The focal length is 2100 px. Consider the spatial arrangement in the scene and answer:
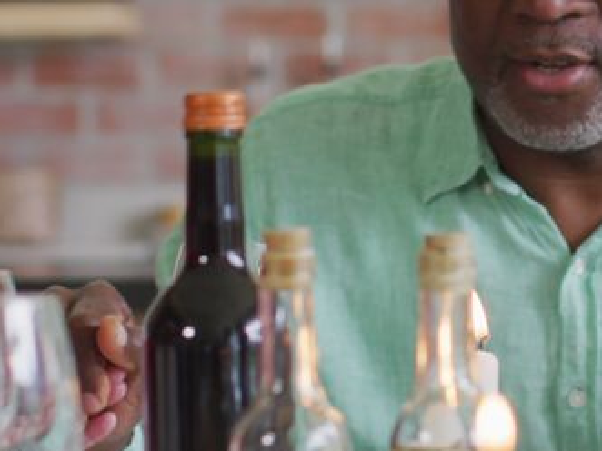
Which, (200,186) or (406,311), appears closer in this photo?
(200,186)

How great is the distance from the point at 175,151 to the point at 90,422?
3293 millimetres

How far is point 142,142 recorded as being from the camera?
4.46 m

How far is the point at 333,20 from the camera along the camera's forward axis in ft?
14.3

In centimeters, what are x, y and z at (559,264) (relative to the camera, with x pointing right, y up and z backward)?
(20, -3, -165)

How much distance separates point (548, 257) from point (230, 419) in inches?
30.8

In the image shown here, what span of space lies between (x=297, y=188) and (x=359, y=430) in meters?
0.24

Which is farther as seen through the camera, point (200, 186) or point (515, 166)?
point (515, 166)

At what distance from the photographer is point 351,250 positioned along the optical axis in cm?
171

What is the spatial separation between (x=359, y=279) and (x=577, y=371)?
0.66 feet

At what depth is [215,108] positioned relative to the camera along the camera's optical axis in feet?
2.91

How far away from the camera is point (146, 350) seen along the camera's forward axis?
93 cm

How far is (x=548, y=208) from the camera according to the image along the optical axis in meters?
1.70

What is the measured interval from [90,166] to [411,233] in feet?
9.27

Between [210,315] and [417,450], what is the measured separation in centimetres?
14

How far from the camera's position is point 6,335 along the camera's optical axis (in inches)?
31.1

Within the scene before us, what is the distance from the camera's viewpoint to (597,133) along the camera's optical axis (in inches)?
64.3

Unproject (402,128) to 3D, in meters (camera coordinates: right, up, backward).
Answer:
(0.09, 0.08, -1.76)

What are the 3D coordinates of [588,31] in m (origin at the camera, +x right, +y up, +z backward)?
(0.22, 0.15, -1.61)

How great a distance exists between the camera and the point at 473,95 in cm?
169
